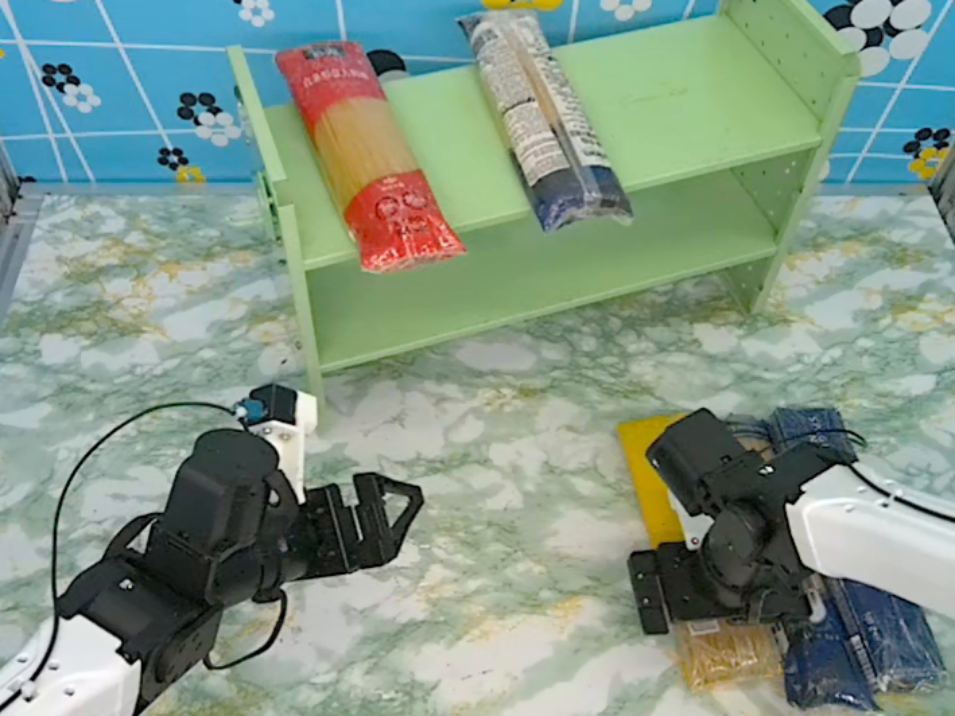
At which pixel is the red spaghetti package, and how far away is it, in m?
(399, 216), 0.768 m
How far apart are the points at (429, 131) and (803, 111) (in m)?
0.346
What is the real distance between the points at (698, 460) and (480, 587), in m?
0.273
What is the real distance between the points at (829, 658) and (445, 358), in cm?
45.8
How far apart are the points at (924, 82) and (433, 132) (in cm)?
62.4
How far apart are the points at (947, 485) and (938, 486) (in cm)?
0.9
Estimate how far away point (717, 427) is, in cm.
75.5
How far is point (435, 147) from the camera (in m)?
0.870
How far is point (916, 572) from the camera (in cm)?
55.7
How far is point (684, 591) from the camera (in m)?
0.806
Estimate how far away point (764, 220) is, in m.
1.026
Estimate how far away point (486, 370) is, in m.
1.059
